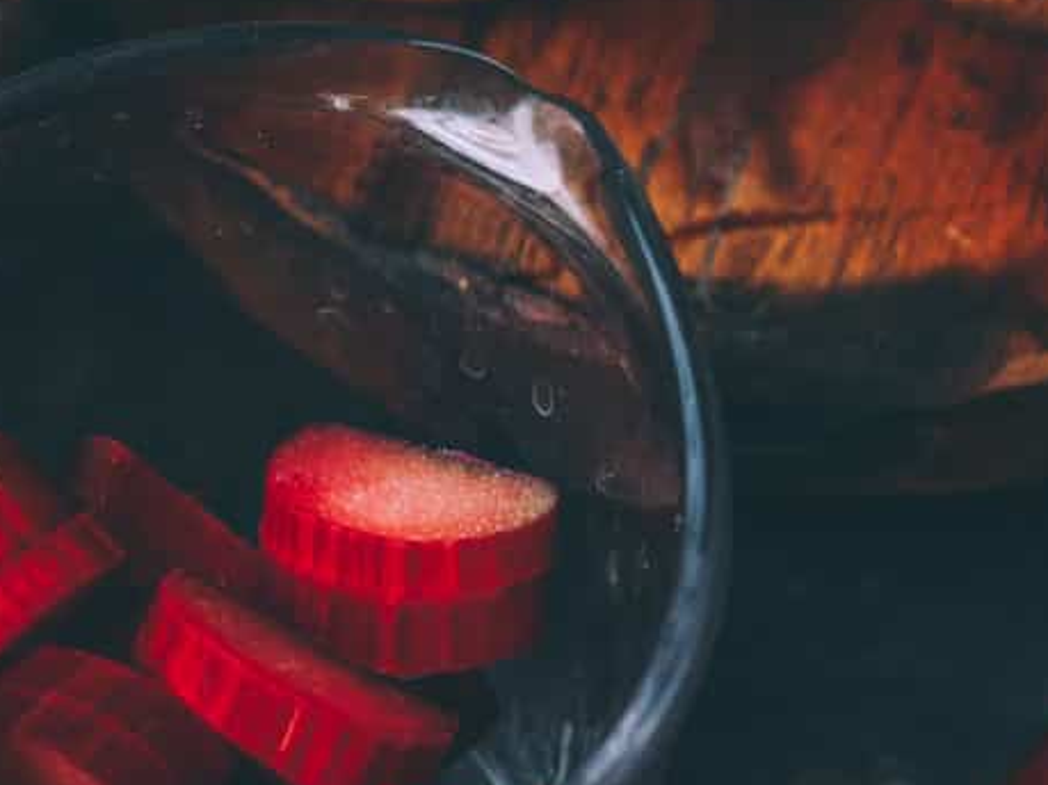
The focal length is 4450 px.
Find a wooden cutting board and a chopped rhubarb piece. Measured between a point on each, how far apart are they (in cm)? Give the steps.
Wooden cutting board: at (907, 147), depth ≈ 55.8 cm
Chopped rhubarb piece: at (288, 697), depth ≈ 47.5 cm
Offset across the image ≈ 9.4 cm
Depth offset = 55.8 − 47.5 = 8.3 cm
Total distance = √(offset across the image² + depth offset²) = √(9.4² + 8.3²) = 12.5 cm
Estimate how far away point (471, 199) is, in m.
0.497
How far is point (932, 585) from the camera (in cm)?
54.8
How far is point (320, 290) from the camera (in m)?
0.515
